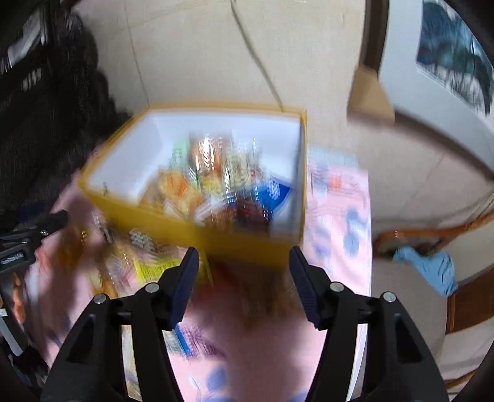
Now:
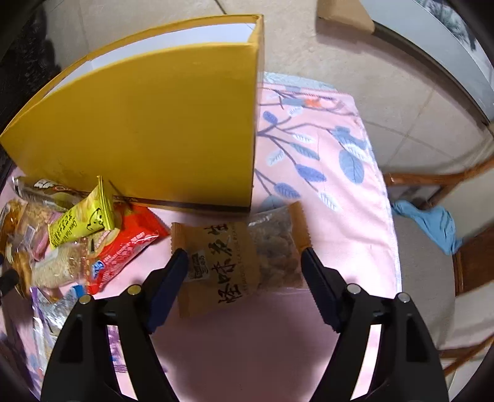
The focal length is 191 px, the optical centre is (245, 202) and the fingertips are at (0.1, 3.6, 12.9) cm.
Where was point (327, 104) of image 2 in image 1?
[346, 187]
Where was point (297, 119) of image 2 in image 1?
[321, 204]
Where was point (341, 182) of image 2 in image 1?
[341, 258]
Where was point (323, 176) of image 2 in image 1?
[329, 253]
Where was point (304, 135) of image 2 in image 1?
[323, 218]
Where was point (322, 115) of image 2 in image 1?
[340, 198]
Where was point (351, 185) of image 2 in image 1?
[347, 260]
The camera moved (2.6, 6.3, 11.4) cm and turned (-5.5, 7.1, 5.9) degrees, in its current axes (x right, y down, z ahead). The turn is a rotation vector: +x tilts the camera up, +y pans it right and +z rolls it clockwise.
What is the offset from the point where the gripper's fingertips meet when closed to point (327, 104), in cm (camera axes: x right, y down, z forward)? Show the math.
Same point in image 1: (346, 187)
Lens distortion: too large to triangulate
Depth by eye ≈ 24.0 cm
Right of the camera ≈ 12.5 cm
Down from the camera ≈ -14.8 cm
From the fingertips = (right, down, depth) - fingertips = (12.5, -14.8, 24.0) - (0.1, 3.6, 12.9) = (12.4, -18.4, 11.1) cm
Would closing now pinch that exact spot? no
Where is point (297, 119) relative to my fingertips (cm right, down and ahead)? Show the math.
Same point in image 1: (321, 204)
Lens distortion: too large to triangulate
Depth by eye ≈ 21.5 cm
Right of the camera ≈ 6.5 cm
Down from the camera ≈ -10.3 cm
From the fingertips = (right, down, depth) - fingertips = (6.5, -10.3, 21.5) - (0.1, 3.6, 12.9) = (6.4, -13.9, 8.6) cm
Would closing now pinch that exact spot? no
